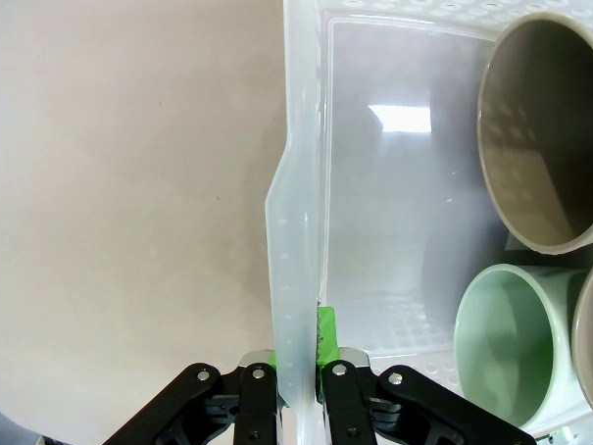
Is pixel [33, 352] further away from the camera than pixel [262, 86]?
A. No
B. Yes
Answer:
B
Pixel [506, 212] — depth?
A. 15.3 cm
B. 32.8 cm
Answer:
A
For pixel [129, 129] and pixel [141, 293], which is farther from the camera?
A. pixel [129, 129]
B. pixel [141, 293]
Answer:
B
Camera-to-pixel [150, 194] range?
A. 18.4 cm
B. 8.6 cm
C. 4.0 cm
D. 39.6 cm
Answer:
A
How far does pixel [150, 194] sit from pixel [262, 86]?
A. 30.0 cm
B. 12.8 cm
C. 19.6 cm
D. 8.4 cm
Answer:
D
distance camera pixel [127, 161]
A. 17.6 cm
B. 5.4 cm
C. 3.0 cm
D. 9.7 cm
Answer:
A
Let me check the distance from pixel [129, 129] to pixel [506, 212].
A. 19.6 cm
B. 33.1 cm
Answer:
A
